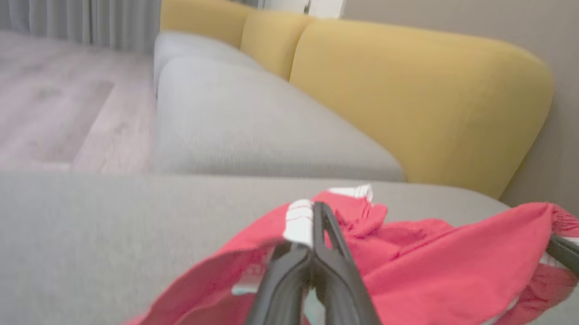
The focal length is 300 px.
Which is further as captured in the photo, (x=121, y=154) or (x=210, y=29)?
(x=210, y=29)

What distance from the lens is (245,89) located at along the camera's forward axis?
959mm

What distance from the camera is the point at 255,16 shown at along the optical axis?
7.611 ft

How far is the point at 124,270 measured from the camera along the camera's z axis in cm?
21.5

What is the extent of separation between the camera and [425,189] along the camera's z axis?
537mm

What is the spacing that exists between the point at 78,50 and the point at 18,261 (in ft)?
10.449

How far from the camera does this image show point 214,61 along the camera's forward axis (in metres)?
1.365

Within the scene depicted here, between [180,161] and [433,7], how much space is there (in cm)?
115.6

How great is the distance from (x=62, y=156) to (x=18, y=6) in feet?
9.089

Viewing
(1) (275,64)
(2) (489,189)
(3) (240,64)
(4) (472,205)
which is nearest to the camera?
(4) (472,205)

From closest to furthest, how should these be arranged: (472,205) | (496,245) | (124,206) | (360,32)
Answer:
(496,245) → (124,206) → (472,205) → (360,32)

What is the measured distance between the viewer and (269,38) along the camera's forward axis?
76.19 inches

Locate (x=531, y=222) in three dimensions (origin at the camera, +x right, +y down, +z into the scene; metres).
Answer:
(0.148, 0.036, 0.169)

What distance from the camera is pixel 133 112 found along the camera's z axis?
1613mm

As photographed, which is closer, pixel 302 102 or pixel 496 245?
pixel 496 245

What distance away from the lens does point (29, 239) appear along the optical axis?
0.741ft

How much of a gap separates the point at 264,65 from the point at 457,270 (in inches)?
76.16

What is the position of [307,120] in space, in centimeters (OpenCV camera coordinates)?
(4.8, -11.0, 80.2)

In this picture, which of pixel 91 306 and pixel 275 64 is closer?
pixel 91 306

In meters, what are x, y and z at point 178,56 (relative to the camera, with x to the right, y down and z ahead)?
(-0.490, -0.471, 1.409)

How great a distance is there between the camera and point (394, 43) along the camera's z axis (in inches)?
36.76

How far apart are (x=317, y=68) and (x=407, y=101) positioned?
0.609m

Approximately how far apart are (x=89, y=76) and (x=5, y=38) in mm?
1189
